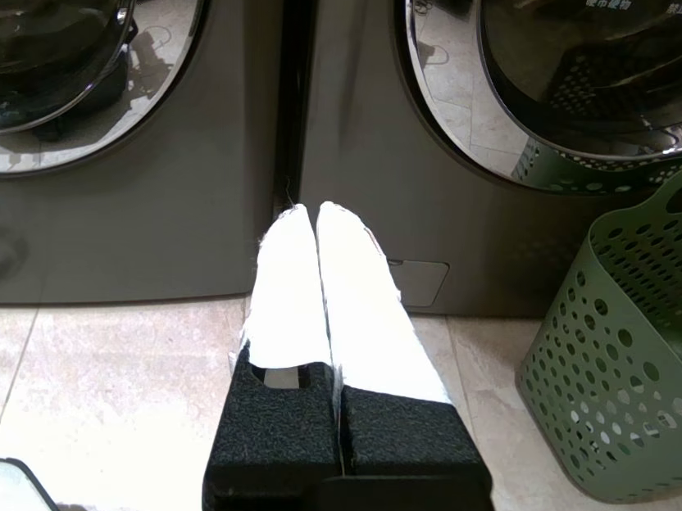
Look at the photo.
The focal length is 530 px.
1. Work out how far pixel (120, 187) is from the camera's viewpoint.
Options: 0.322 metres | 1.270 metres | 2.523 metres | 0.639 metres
0.639 metres
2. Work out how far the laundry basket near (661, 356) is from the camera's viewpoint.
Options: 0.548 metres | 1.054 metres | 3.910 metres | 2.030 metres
0.548 metres
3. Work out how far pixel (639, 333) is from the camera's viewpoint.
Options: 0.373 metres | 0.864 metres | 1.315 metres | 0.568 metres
0.568 metres
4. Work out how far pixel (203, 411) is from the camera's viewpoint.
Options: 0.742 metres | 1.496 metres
0.742 metres
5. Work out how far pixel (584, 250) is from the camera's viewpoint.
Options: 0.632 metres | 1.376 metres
0.632 metres
